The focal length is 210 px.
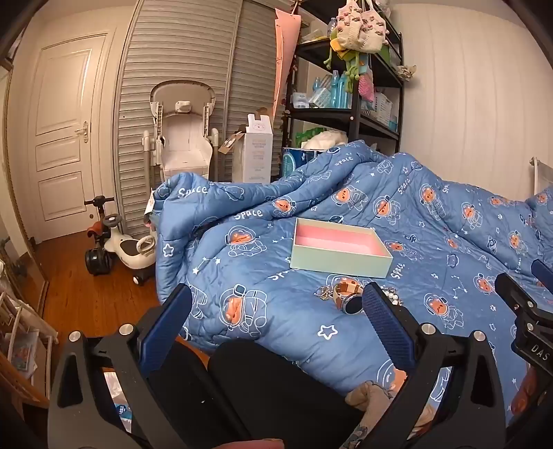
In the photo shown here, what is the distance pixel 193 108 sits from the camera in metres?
1.250

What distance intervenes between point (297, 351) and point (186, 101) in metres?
1.478

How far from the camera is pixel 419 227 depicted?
60.1cm

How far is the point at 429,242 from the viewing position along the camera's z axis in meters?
0.549

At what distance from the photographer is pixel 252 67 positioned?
4.983 feet

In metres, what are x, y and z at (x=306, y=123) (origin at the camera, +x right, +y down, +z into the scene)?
(0.323, -1.050, 2.045)

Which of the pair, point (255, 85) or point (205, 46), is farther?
point (255, 85)

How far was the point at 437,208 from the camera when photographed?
0.591m

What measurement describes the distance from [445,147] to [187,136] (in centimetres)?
189.0

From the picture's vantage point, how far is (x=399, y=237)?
22.69 inches

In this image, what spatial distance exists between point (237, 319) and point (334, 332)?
153 millimetres

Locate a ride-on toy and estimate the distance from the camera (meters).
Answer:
(118, 245), 1.113 meters

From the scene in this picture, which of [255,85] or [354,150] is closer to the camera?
[354,150]

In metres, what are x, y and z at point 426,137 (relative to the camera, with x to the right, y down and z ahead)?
(1.129, -0.640, 1.203)

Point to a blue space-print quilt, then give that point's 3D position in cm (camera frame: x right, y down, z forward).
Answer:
(277, 311), at (0.1, 12.7, 28.7)

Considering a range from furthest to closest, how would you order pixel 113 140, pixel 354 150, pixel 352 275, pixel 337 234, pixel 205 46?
pixel 205 46, pixel 113 140, pixel 354 150, pixel 337 234, pixel 352 275

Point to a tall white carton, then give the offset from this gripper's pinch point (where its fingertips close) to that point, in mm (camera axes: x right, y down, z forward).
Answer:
(258,151), offset (-71, -317, 677)

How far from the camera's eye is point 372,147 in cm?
125.7

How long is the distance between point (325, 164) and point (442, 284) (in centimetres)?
56.5

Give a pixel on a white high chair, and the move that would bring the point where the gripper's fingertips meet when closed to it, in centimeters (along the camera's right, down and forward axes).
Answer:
(183, 134), offset (-66.5, -67.3, 120.6)

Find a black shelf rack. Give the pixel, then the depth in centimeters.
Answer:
[355,109], 85.3 centimeters

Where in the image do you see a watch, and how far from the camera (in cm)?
(349, 296), 31.5 cm

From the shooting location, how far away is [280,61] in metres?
0.888
